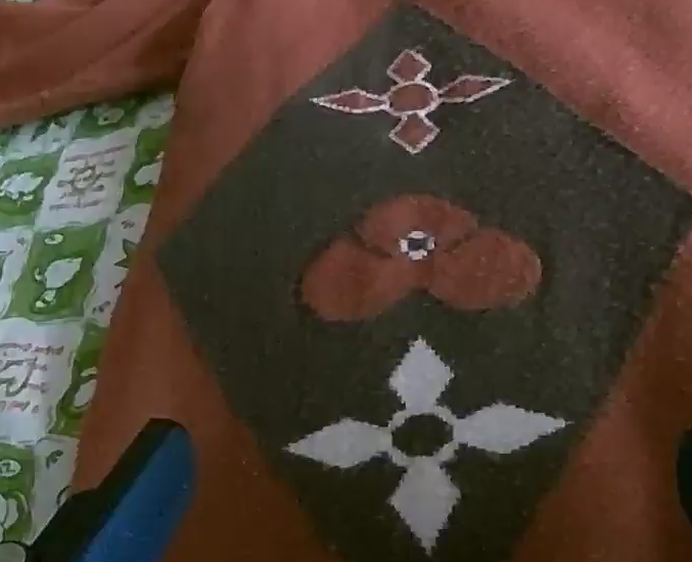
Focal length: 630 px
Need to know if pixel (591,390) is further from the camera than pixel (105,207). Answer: No.
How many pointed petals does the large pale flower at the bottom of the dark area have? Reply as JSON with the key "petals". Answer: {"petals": 4}
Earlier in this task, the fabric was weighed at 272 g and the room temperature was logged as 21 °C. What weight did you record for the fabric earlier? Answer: The fabric was recorded at 272 g.
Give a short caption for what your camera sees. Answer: Rust-red fabric with floral design
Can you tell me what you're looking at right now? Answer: I see a reddish-brown fabric with flower motifs on a dark diamond, lying over a green and white patterned cloth, with a blue and black object at the lower left.
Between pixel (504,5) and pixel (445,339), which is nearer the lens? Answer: Pixel (445,339).
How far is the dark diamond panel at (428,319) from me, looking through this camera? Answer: 18.0 cm.
